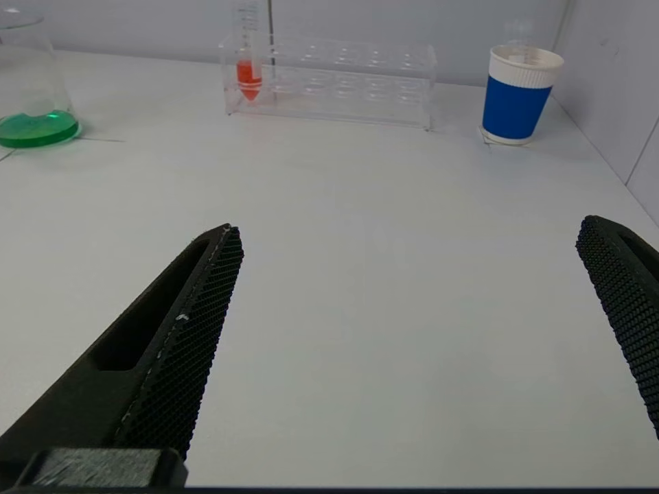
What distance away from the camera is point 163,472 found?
6.2 centimetres

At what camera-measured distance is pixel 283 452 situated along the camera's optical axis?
0.710 ft

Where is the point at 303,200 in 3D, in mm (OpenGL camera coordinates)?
(-22, 40, -390)

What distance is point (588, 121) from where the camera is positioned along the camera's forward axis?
51.4cm

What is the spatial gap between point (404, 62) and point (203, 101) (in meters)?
0.294

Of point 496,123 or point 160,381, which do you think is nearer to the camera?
point 160,381

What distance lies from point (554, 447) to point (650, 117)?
0.345 m

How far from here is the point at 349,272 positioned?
31.9 cm

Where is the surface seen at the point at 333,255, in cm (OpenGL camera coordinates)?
(0.4, -0.6, -33.4)

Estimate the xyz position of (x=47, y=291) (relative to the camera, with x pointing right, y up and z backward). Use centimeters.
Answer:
(-17.9, -2.8, -30.3)

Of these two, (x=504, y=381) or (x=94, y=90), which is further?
(x=94, y=90)

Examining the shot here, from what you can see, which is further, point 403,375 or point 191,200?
point 191,200

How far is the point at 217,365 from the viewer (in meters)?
0.256

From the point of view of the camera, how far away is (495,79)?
458mm

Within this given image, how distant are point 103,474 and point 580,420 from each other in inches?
9.51

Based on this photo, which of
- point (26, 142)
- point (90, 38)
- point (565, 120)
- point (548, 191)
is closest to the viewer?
point (548, 191)

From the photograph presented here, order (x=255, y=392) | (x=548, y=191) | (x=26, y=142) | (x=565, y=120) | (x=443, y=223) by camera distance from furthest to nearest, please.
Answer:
(x=565, y=120)
(x=26, y=142)
(x=548, y=191)
(x=443, y=223)
(x=255, y=392)

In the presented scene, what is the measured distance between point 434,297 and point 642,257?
0.204m

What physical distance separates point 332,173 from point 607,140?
31.2 centimetres

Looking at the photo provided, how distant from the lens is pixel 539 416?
8.99 inches

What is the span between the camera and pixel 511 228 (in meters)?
0.364

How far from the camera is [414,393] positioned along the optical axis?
0.241 m

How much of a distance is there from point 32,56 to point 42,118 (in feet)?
0.177
